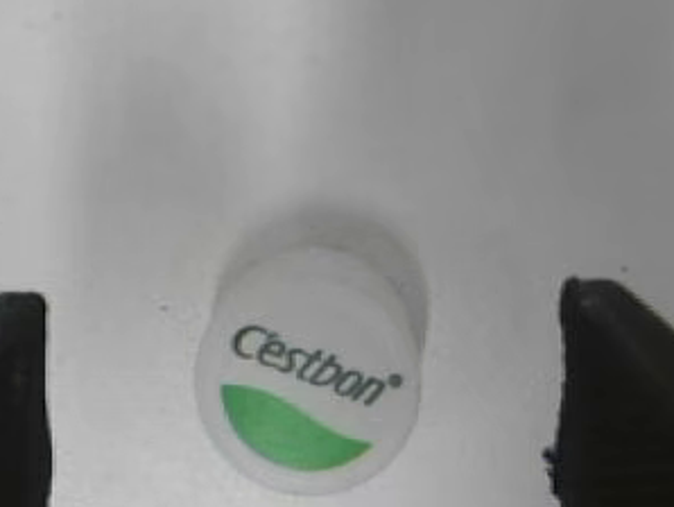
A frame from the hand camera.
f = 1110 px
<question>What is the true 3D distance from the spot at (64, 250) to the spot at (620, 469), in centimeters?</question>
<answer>8.7 cm.</answer>
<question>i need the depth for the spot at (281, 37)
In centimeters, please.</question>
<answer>14.8 cm.</answer>
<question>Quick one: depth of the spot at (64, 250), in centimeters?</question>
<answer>15.8 cm.</answer>
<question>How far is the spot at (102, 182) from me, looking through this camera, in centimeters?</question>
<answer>15.5 cm.</answer>
